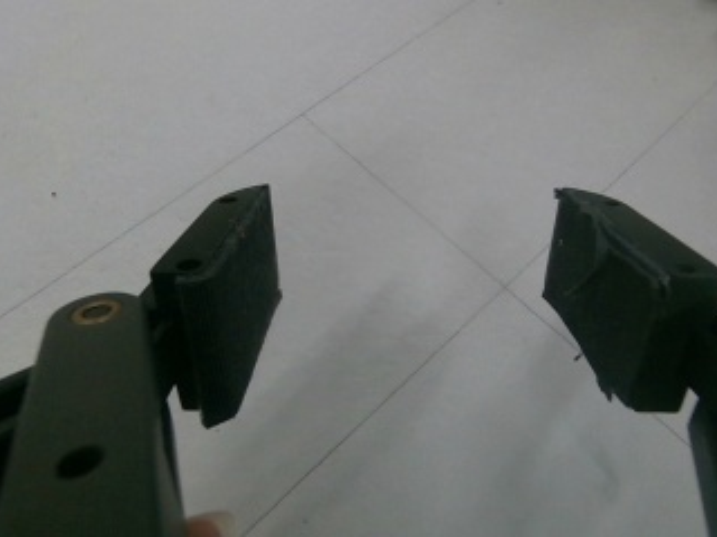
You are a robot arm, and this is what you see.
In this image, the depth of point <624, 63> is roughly 16.9cm.
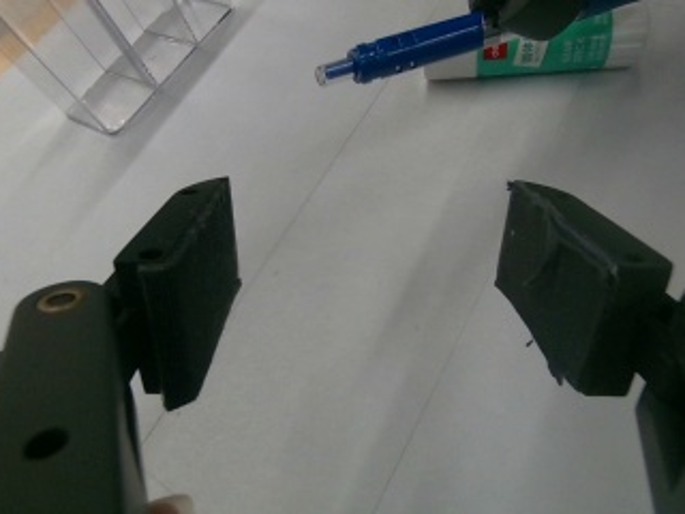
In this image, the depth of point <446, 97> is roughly 23.5cm.
